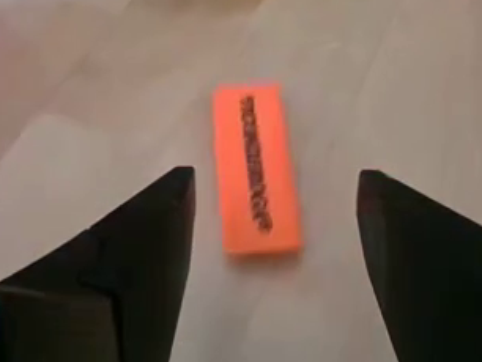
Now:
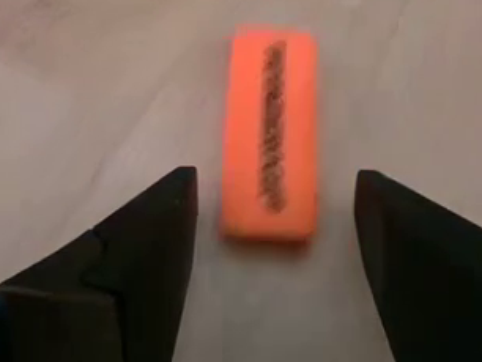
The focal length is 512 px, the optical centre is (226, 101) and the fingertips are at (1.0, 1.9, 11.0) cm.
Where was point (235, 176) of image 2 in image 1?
[230, 203]
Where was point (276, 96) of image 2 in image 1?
[255, 137]
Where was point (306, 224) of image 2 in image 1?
[290, 240]
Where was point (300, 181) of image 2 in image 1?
[284, 205]
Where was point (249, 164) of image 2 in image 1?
[241, 193]
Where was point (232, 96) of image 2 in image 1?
[218, 139]
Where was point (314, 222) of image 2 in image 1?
[301, 239]
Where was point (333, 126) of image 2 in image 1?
[315, 154]
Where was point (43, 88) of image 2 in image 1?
[83, 137]
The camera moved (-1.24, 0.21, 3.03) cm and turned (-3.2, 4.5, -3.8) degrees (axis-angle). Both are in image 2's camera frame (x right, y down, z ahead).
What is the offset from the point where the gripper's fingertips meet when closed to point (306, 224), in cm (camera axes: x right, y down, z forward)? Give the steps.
Match in image 1: (290, 240)
Lens distortion: small
With the camera's turn undone = (290, 240) rotated by (3.2, -4.5, 3.8) degrees = (241, 212)
Parallax in x = 241 - 306 = -65 px
Pixels from centre = 241 - 226 = 15 px
Depth = (focal length * move right - pixels from centre * move ahead) / parallax = (512 * (-1.24) - 15 * 3.03) / (-65) = (-634.88 - 45.45) / (-65) = -680.33 / (-65) = 10.5 cm
Right of the camera = (x - centre x) * depth / focal length = (306 - 226) * 10.5 / 512 = 1.6 cm
Down from the camera = (y - centre y) * depth / focal length = (224 - 101) * 10.5 / 512 = 2.5 cm
From the fingertips = (right, down, depth) - fingertips = (1.6, 2.5, 10.5) - (1.0, 1.9, 11.0) = (0.6, 0.6, -0.5) cm
Between the fingers? yes
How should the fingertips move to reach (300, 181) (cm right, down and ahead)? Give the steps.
Match in image 1: (284, 205)
Lens distortion: small
With the camera's turn undone = (284, 205) rotated by (3.2, -4.5, 3.8) degrees = (237, 177)
Parallax in x = 237 - 300 = -63 px
Pixels from centre = 237 - 226 = 11 px
Depth = (focal length * move right - pixels from centre * move ahead) / parallax = (512 * (-1.24) - 11 * 3.03) / (-63) = (-634.88 - 33.33) / (-63) = -668.21 / (-63) = 10.6 cm
Right of the camera = (x - centre x) * depth / focal length = (300 - 226) * 10.6 / 512 = 1.5 cm
Down from the camera = (y - centre y) * depth / focal length = (181 - 101) * 10.6 / 512 = 1.7 cm
From the fingertips = (right, down, depth) - fingertips = (1.5, 1.7, 10.6) - (1.0, 1.9, 11.0) = (0.5, -0.2, -0.4) cm
Between the fingers? yes
